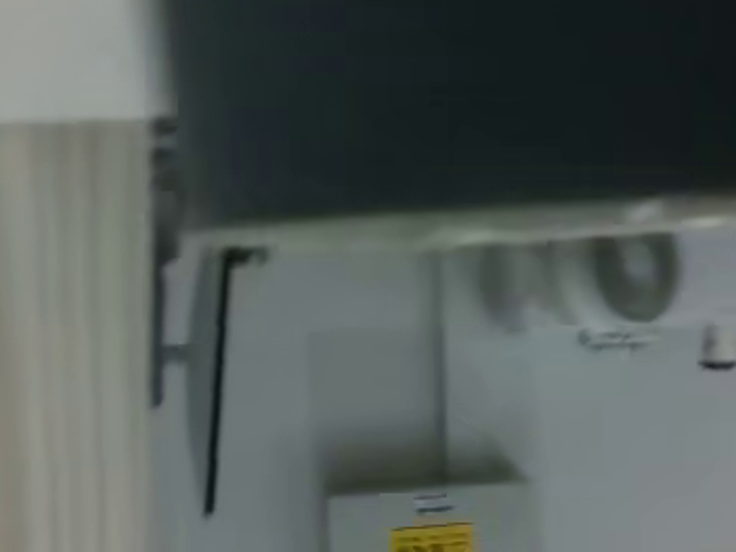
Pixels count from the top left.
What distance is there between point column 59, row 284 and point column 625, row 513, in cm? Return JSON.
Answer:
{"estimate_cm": 198.0}
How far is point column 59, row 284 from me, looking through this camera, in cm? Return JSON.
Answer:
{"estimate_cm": 73.4}
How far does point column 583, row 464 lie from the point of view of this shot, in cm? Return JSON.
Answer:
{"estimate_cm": 251.9}
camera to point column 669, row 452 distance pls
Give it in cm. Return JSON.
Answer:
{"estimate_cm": 252.2}
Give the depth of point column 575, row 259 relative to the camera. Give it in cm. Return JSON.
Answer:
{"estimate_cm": 227.1}
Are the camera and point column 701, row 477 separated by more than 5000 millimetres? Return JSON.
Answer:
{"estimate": false}
